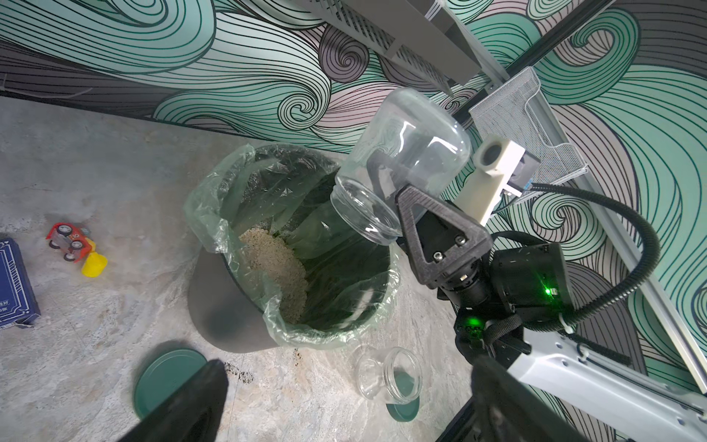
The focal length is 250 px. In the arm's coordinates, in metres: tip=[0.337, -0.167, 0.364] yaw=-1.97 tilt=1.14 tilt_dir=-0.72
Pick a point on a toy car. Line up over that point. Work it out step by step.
Toy car: at (68, 241)
Where the gripper would land: (203, 388)
Error right in the picture ≈ -0.196 m
Error up in the picture ≈ 0.144 m
Picture right, in the arm's axes = (cos(yaw), sin(yaw)) = (cos(-1.97), sin(-1.97)) = (-0.389, -0.921)
Picture up, in the arm's axes = (-sin(yaw), cos(yaw)) = (0.921, -0.389)
Move = error right × picture right + error up × picture up = -0.196 × (-0.389, -0.921) + 0.144 × (0.921, -0.389) = (0.209, 0.125) m
New position = tip + move = (0.337, -0.167) + (0.209, 0.125) = (0.546, -0.042) m
Distance to move = √(0.209² + 0.125²) = 0.244 m
Lined up already (within 0.02 m)? 0.244 ≥ 0.02, so no
